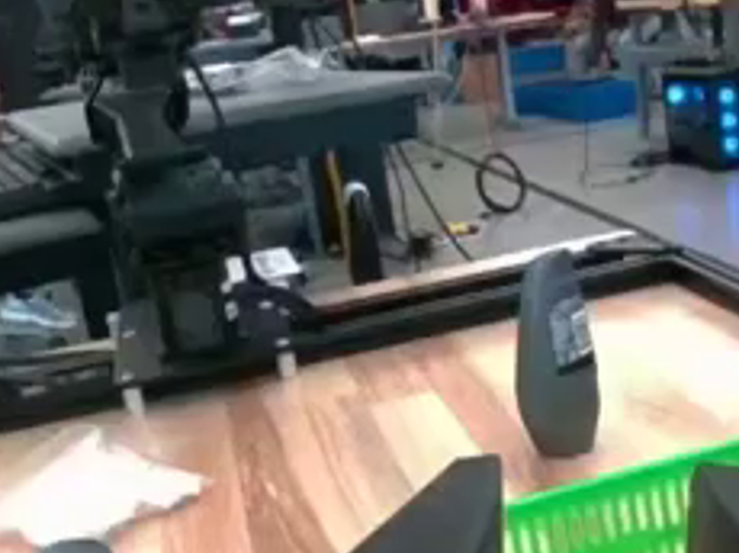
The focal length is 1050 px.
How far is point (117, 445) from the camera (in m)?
0.661
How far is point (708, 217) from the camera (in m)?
4.430
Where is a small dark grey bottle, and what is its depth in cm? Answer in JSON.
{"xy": [560, 355], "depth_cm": 54.0}
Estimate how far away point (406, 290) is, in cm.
85.2
